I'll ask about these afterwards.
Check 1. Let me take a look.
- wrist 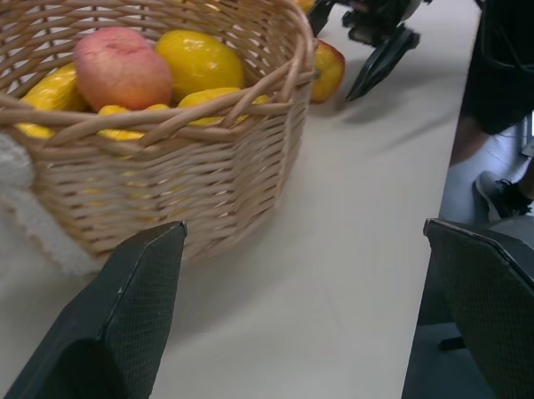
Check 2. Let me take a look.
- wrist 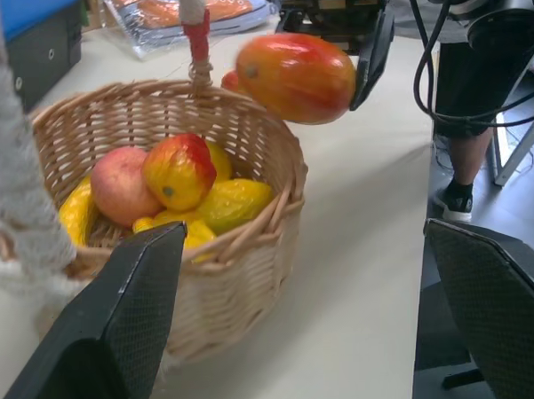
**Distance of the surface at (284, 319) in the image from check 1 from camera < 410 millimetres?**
yes

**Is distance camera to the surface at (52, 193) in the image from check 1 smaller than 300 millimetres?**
yes

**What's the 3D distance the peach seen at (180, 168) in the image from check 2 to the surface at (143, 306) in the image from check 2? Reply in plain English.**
Roughly 174 millimetres.

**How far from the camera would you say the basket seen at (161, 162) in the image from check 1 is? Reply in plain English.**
I'd say 136 millimetres.

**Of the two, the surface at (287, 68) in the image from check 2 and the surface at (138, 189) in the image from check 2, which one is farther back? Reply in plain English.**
I'd go with the surface at (138, 189) in the image from check 2.

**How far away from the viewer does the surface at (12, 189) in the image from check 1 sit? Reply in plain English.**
It's about 138 millimetres away.

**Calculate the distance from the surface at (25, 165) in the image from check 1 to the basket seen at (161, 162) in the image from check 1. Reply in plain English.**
Best guess: 49 millimetres.

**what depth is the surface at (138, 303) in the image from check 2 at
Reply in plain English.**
I'd estimate 67 millimetres.

